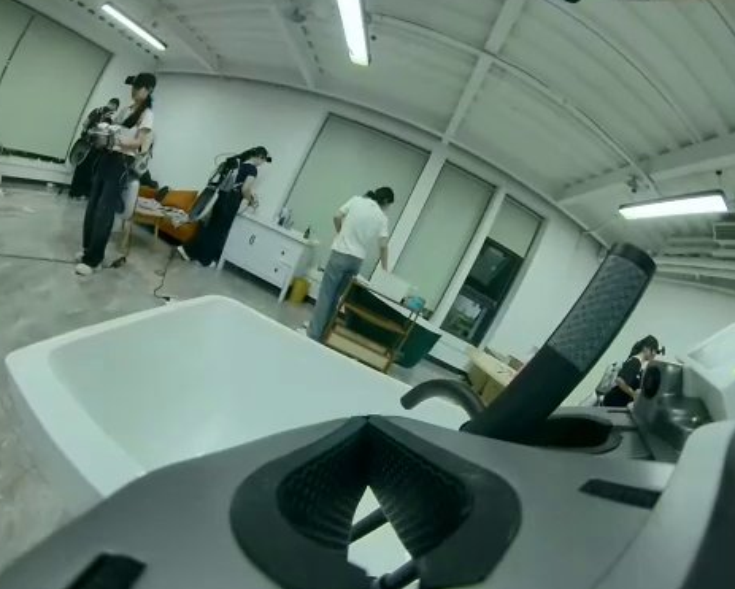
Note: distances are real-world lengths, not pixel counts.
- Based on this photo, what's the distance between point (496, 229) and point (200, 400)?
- 3.56 m
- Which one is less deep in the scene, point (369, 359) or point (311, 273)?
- Point (369, 359)
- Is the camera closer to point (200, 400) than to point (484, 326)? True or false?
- True
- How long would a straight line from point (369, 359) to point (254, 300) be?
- 1.33 m
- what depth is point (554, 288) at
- 2.94 m
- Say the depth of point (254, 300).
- 2.36 m
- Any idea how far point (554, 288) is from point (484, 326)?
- 1.16 m
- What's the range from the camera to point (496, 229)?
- 3.04 m
